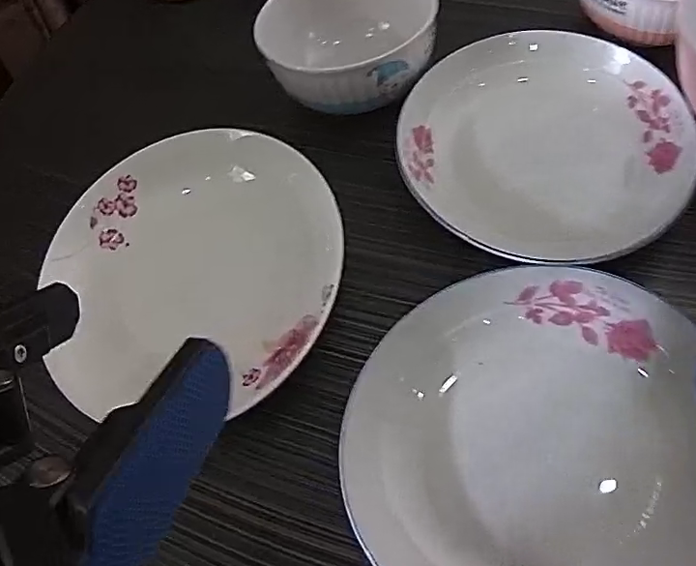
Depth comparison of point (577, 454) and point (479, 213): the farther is point (479, 213).
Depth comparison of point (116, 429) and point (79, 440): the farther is point (79, 440).
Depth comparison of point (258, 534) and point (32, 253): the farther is point (32, 253).
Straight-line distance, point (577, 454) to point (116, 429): 20.5 cm.
